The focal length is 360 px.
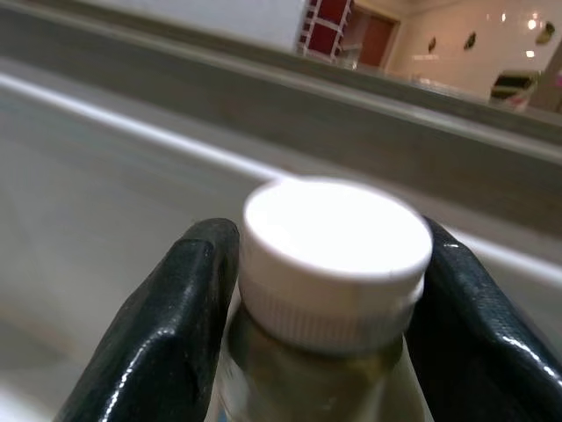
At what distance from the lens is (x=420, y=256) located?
0.215ft

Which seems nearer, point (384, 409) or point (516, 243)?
point (384, 409)

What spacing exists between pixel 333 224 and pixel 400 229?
0.54 inches

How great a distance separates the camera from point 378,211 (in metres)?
0.079

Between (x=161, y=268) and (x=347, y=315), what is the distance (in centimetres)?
3.6

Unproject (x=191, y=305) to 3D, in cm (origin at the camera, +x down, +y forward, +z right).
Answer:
(1.7, 6.1, -1.5)

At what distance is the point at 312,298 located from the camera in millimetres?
62

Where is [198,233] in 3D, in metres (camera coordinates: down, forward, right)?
(0.006, 0.078, -0.018)

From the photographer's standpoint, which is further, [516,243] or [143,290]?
[516,243]

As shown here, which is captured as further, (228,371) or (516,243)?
(516,243)

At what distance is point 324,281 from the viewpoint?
0.200 feet

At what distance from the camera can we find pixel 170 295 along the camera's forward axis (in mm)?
62

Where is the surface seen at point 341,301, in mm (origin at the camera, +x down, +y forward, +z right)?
(16, 62, 11)

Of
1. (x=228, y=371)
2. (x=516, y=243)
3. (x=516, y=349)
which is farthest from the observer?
(x=516, y=243)

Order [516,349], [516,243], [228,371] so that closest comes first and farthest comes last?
[516,349], [228,371], [516,243]

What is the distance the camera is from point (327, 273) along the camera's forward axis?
6.1cm

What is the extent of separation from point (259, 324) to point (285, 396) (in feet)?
0.047

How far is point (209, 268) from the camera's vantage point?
0.221 feet

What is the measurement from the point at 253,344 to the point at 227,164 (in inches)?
3.10

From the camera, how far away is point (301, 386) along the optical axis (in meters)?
0.066

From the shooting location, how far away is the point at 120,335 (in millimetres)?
57
